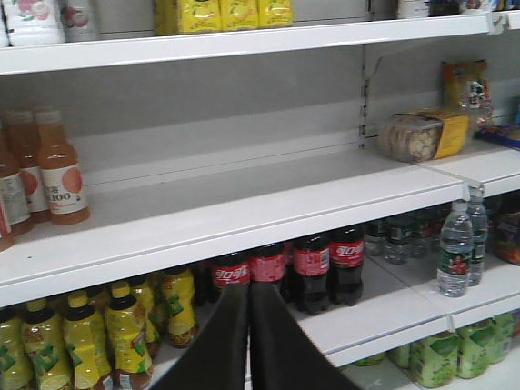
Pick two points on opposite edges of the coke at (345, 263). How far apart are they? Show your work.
Real span ≈ 6.9 cm
Opposite edges: (330, 263), (361, 264)
Span in the image = sqrt((361 - 330)^2 + (264 - 263)^2) = 31 px
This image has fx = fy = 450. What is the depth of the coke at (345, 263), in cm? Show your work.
Depth = focal length * real span / span in the image = 450 * 6.9 / 31 = 100.2 cm
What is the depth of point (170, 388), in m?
0.071
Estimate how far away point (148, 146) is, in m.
0.973
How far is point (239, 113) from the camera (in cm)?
102.1
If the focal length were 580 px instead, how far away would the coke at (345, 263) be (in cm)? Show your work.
Depth = focal length * real span / span in the image = 580 * 6.9 / 31 = 129.1 cm
